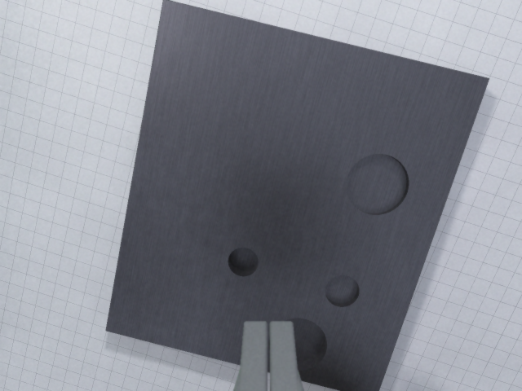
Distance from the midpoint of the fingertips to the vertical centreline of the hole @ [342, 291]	4.4 centimeters
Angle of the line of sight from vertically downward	10 deg
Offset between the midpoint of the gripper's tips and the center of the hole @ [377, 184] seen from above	7.2 centimeters
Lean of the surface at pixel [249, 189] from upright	90 deg
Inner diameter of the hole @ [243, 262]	1.8 centimeters
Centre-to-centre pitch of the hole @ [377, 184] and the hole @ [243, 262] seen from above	8.6 centimeters
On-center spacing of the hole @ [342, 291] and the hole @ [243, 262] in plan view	5.9 centimeters
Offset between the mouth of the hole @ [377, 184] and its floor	0.4 centimeters
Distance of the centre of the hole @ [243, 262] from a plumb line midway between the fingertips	1.7 centimeters
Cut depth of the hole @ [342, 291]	0.4 centimeters
